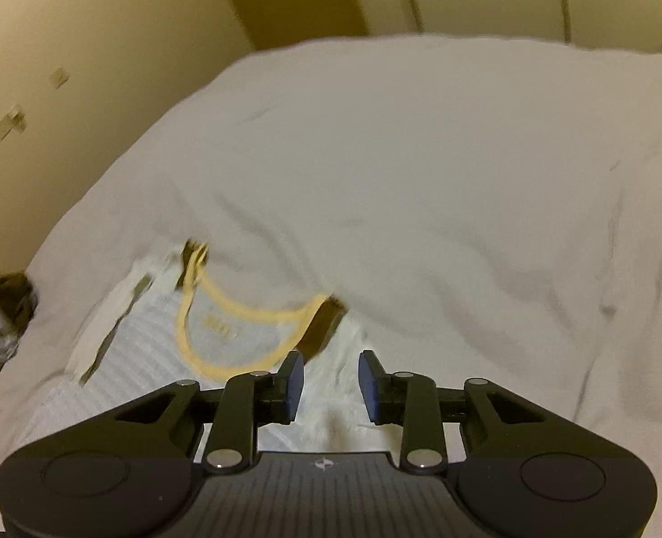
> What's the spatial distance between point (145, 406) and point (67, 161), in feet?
6.0
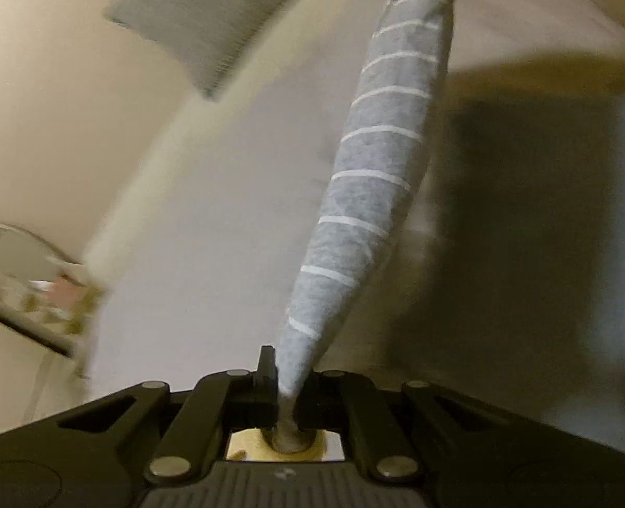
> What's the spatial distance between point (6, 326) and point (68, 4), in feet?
5.9
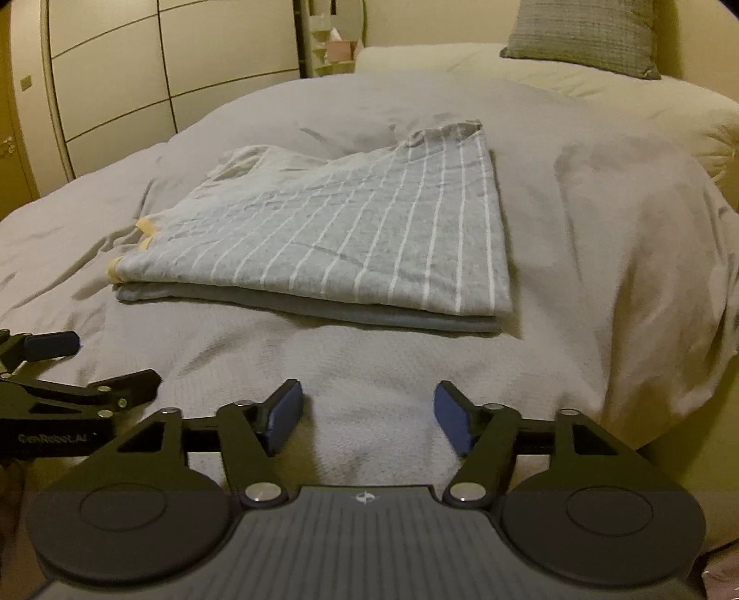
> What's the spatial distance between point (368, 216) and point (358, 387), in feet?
0.4
